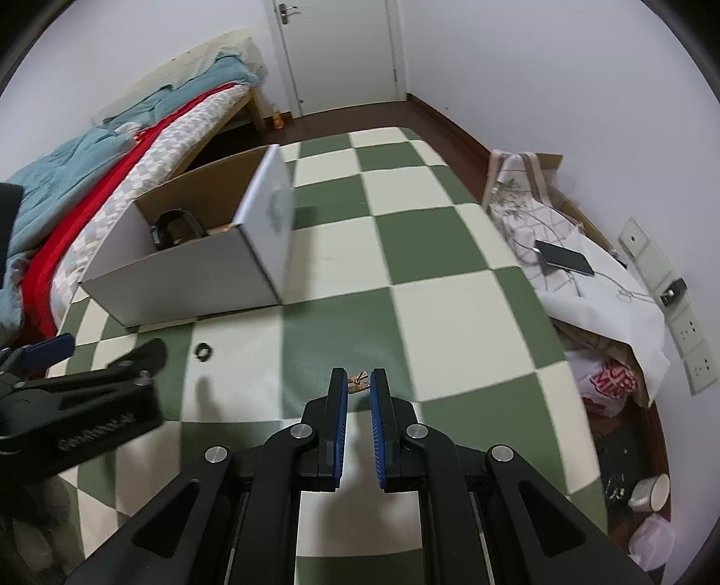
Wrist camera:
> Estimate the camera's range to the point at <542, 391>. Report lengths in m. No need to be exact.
0.13 metres.
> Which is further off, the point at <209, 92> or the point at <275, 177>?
The point at <209, 92>.
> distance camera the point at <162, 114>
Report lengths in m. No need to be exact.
1.11 metres.
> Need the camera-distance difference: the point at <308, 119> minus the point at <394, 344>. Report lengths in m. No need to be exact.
1.58 metres.
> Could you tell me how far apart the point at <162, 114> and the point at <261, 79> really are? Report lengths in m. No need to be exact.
0.79 metres.
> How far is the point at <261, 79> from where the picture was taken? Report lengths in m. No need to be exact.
1.46 metres.
